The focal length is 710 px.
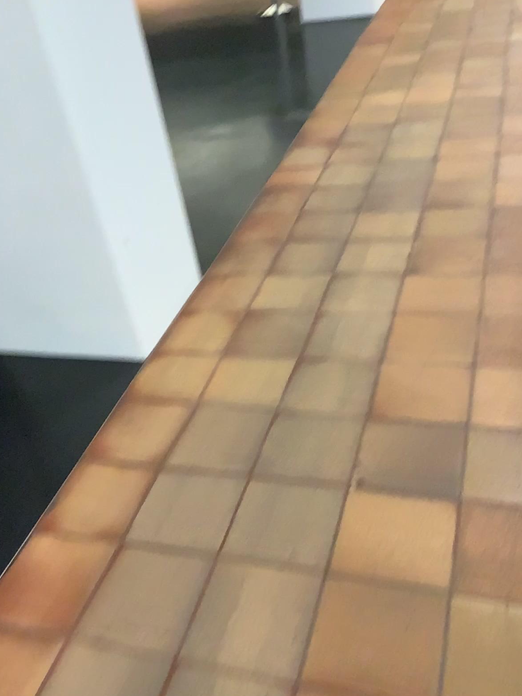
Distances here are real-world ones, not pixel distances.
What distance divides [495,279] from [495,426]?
71 cm

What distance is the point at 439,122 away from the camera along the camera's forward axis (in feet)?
11.8

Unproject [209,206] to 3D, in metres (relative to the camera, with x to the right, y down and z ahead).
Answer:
(-0.24, -0.64, 3.21)

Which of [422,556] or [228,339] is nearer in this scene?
[422,556]

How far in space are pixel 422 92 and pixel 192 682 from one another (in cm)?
353

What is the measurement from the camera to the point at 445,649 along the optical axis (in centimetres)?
135

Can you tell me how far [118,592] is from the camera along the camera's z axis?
157 cm

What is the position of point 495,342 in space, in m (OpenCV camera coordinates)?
(0.68, -0.02, 2.07)

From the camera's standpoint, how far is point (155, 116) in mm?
2281

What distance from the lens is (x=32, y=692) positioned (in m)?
1.40

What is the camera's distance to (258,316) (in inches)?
94.1

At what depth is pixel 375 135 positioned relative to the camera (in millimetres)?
3580

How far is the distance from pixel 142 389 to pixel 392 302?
2.79 ft

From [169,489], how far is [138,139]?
3.54ft

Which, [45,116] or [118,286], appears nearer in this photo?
[45,116]

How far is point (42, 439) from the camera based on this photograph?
2.05 metres

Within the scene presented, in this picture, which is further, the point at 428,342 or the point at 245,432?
the point at 428,342

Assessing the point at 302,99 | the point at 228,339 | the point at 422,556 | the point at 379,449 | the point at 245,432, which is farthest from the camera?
the point at 302,99

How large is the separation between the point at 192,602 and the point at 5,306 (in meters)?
1.27

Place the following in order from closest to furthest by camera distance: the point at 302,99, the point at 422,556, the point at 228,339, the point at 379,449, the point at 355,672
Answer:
the point at 355,672 → the point at 422,556 → the point at 379,449 → the point at 228,339 → the point at 302,99

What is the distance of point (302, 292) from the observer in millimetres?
2464

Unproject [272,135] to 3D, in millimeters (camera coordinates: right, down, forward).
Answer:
(61, -1153, 3860)

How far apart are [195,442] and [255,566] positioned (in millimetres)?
453
